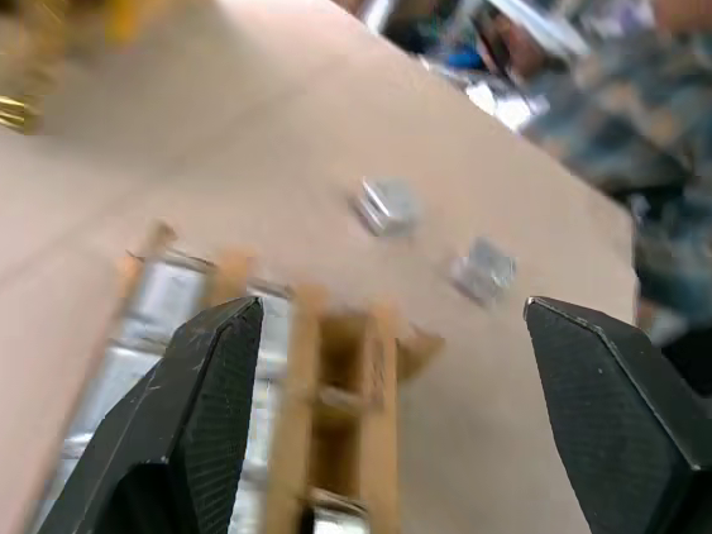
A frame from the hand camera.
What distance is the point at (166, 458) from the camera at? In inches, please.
2.3 inches.
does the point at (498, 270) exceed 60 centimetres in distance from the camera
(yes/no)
No.
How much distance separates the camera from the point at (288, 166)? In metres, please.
0.373 metres.
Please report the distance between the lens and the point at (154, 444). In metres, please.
0.060 metres.
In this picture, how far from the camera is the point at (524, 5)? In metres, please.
1.189 metres.
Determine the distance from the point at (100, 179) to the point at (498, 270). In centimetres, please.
28.6 centimetres.
